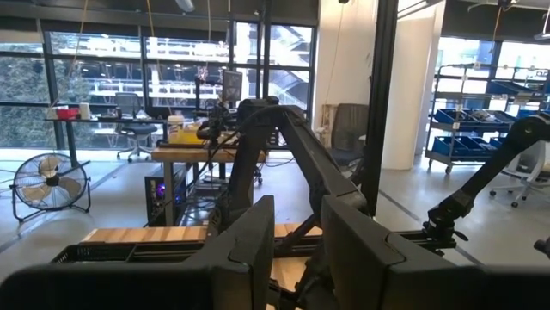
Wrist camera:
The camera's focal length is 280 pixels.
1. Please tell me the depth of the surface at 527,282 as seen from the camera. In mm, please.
35 millimetres
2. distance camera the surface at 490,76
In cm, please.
450.0 centimetres
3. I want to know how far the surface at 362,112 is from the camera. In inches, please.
142.6 inches
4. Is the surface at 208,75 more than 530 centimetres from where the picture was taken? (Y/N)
N
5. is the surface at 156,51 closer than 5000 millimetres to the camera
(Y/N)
Y
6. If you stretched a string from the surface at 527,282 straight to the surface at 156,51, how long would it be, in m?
4.769 metres
